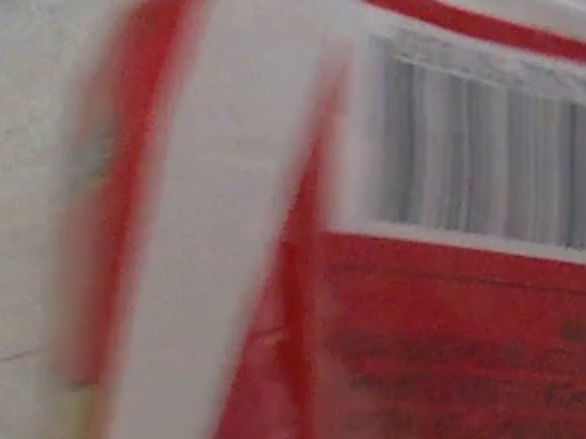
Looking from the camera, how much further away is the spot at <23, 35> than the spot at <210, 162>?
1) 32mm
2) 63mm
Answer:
2
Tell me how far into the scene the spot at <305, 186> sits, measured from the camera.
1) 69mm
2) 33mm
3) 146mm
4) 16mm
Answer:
1
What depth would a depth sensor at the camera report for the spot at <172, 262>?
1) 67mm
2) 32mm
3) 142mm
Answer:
1
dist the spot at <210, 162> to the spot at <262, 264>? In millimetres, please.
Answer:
10mm
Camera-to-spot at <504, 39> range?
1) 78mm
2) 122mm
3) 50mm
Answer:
1
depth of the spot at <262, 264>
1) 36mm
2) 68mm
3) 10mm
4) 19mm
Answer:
2
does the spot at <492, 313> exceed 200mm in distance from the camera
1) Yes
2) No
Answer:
2
